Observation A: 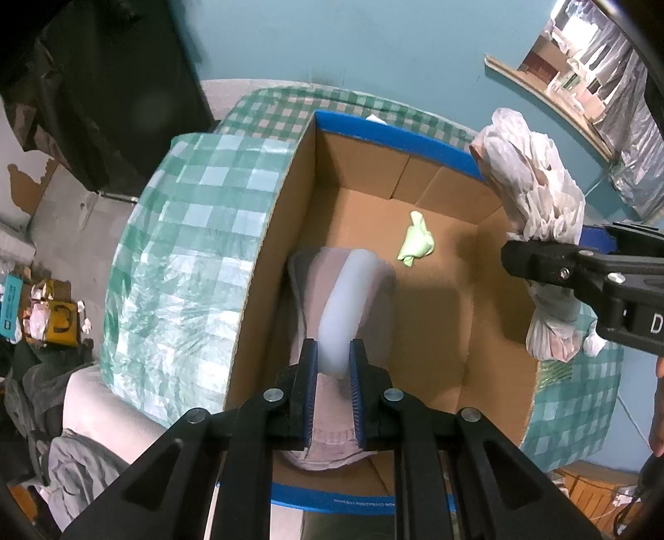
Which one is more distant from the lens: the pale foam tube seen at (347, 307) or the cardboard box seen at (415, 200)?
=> the cardboard box
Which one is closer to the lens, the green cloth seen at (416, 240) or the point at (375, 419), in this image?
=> the point at (375, 419)
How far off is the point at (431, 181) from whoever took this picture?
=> 241 millimetres
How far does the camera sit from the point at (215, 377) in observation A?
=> 237 millimetres
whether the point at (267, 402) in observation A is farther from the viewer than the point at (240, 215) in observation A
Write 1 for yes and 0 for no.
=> 0
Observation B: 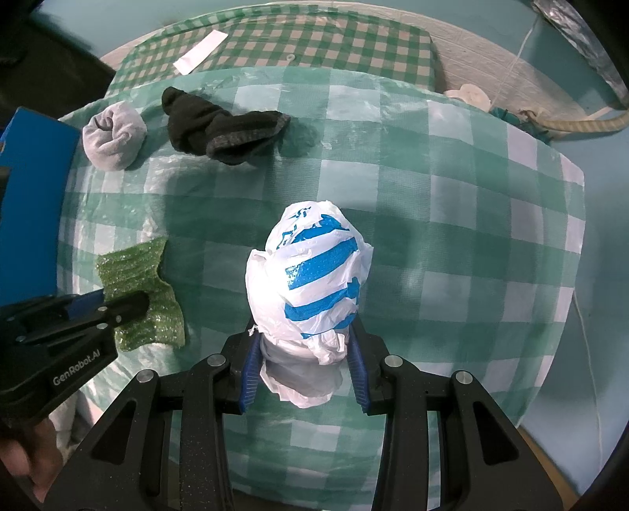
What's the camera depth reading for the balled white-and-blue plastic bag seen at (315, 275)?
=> 82 millimetres
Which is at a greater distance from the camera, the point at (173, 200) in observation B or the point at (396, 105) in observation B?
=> the point at (173, 200) in observation B
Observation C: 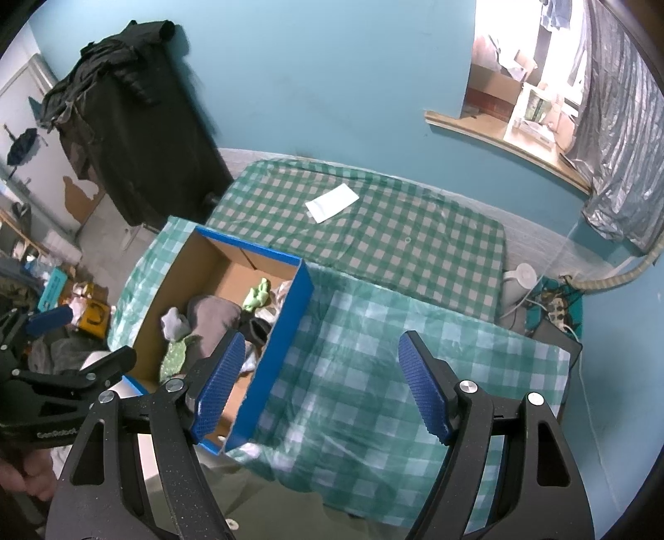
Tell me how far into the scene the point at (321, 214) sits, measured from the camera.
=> 972 millimetres
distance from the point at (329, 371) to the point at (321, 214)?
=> 689 millimetres
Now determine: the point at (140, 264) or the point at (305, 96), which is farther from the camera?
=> the point at (305, 96)
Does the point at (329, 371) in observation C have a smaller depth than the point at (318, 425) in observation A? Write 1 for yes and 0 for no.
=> 0
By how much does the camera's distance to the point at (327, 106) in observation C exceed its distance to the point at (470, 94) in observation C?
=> 198 millimetres
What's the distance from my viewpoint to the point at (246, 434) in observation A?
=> 57 millimetres
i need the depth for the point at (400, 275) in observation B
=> 137 millimetres
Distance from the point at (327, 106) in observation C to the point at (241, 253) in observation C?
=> 648 millimetres
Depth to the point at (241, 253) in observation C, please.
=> 443 millimetres
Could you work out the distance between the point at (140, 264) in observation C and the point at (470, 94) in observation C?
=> 1077 millimetres
